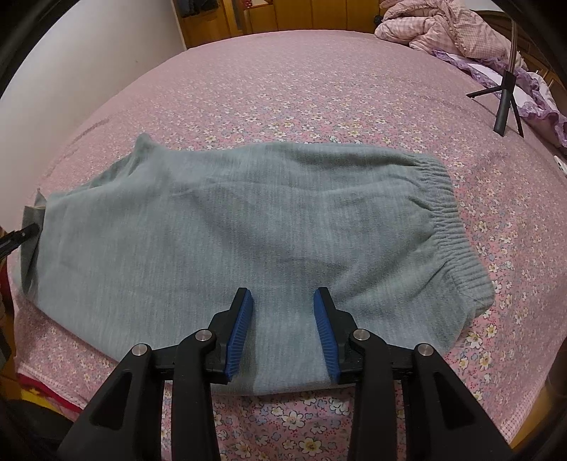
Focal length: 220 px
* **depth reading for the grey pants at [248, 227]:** 126 millimetres
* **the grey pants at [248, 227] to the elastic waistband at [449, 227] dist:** 128 millimetres
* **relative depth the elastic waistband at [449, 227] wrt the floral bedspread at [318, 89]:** -130 millimetres
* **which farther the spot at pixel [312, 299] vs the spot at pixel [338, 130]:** the spot at pixel [338, 130]
